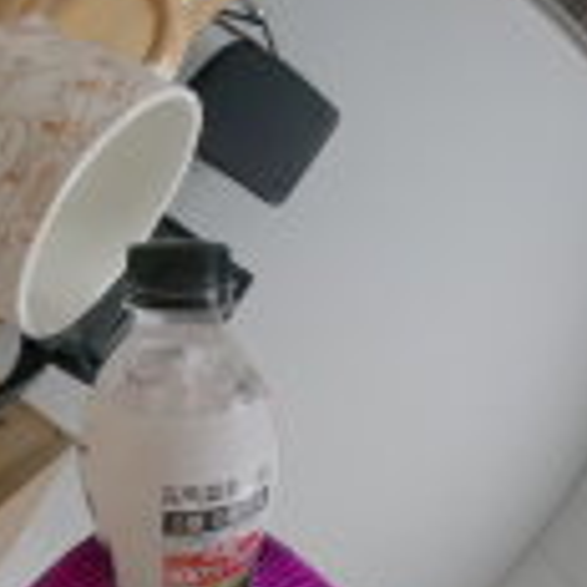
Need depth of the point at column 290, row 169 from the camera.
Approx. 1.16 meters.
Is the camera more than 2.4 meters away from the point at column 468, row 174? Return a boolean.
False
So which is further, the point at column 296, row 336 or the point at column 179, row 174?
The point at column 296, row 336.
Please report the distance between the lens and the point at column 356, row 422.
Approx. 1.45 meters.
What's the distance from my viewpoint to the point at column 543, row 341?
Approx. 1.56 meters.
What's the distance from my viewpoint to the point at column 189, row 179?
Approx. 1.37 meters.
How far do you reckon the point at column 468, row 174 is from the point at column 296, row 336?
Approx. 0.88 meters.
